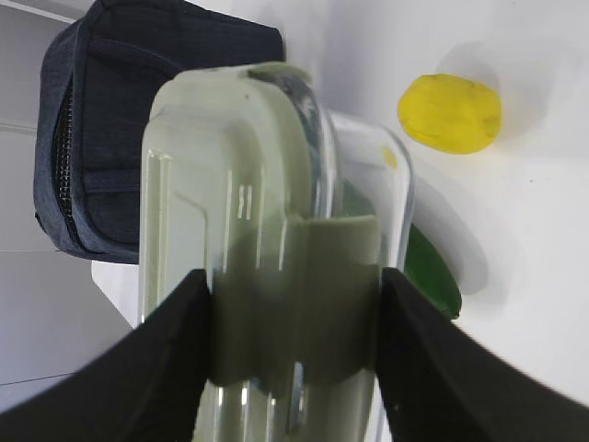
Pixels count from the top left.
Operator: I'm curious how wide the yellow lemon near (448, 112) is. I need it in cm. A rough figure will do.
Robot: 4
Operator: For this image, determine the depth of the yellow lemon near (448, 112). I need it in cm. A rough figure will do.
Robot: 27
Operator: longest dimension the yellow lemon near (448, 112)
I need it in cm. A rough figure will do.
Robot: 6
